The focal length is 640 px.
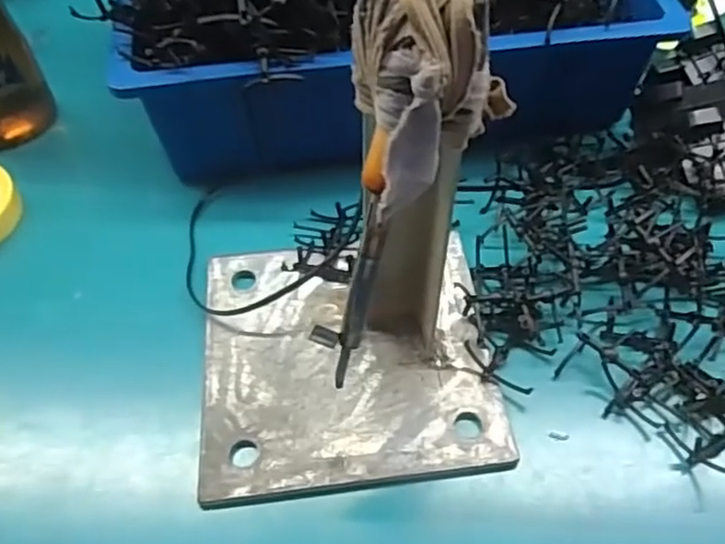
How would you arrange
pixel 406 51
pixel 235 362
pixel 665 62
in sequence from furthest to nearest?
1. pixel 665 62
2. pixel 235 362
3. pixel 406 51

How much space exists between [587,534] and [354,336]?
0.629 feet

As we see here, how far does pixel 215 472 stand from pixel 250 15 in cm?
30.1

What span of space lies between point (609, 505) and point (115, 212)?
59.8 cm

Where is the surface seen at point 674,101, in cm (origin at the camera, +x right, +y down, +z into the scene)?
(26.6, -14.3, 53.9)

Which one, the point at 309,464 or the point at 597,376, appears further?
the point at 597,376

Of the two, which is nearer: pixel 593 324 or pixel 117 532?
pixel 117 532

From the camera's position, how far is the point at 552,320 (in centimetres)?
45.1

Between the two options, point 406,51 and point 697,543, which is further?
point 697,543

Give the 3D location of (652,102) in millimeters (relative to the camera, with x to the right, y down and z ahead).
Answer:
(244, -140, 533)

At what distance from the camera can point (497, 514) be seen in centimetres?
37.7

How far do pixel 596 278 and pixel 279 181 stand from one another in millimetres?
266

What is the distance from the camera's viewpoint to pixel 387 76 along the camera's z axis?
0.267m

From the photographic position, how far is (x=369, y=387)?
16.68 inches

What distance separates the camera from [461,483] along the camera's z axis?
0.385 m

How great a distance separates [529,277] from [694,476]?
171 mm

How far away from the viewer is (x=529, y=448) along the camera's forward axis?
39.8 centimetres

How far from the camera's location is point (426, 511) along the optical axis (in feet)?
1.253

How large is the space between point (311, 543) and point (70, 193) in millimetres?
477

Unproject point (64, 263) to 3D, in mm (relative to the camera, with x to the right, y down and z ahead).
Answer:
(-309, -7, 689)

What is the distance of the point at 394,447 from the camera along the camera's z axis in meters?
0.395

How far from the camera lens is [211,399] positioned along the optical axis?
1.374ft

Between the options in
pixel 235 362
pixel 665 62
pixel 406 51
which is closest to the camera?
pixel 406 51
